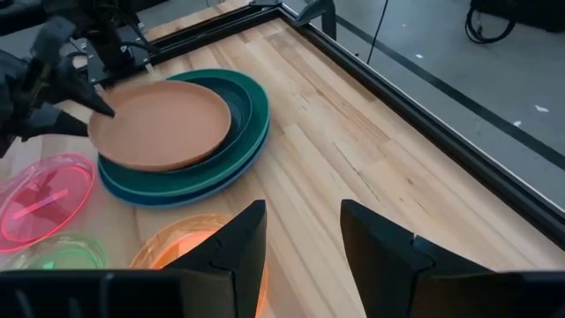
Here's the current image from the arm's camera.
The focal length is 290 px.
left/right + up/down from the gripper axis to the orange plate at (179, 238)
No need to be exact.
Left by 13 cm, then down by 15 cm.
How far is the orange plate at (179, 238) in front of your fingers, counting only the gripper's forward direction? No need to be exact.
19 cm.
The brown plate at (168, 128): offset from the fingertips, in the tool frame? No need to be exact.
Left by 18 cm, then down by 5 cm, then forward by 31 cm.
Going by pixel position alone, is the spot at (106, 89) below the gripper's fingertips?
Nope.
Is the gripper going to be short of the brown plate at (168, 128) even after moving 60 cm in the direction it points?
Nope.
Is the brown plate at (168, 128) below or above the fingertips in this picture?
Above.
